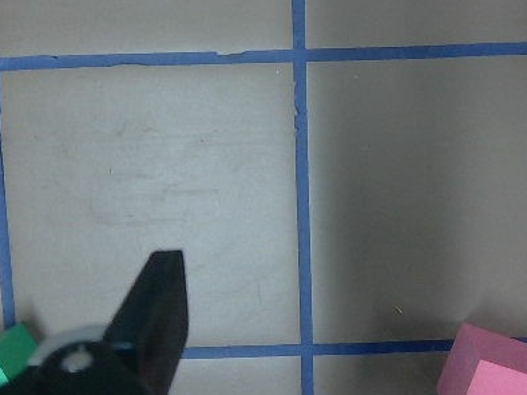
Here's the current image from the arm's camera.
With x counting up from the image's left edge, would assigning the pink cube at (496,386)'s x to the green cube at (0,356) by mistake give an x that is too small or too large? too large
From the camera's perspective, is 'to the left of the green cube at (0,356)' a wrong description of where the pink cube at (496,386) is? yes
